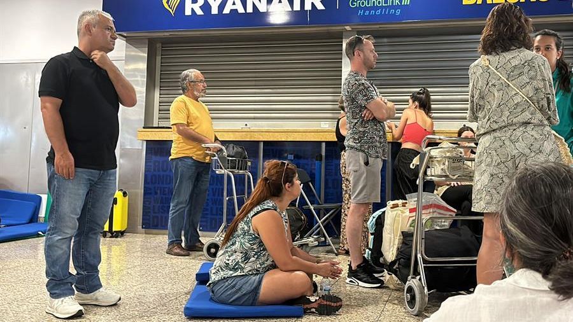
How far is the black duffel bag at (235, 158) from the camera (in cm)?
461.7
